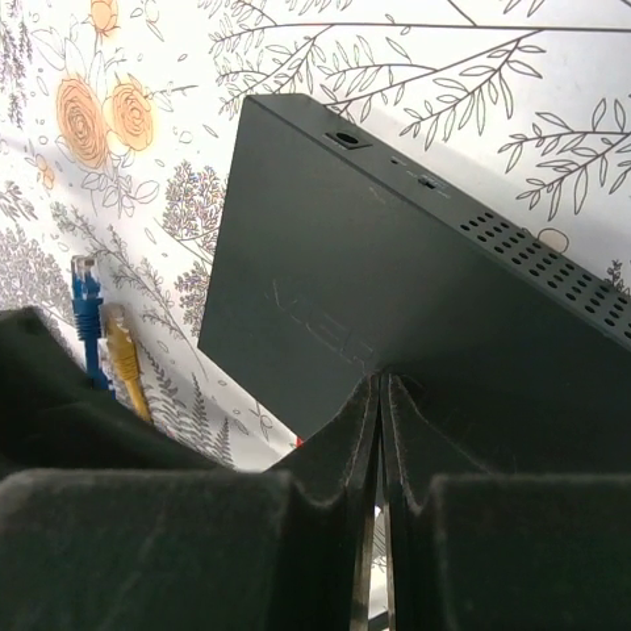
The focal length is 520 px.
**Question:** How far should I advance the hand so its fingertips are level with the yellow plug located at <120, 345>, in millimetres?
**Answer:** 85 mm.

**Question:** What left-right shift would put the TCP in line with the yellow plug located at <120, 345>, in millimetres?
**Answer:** 141 mm left.

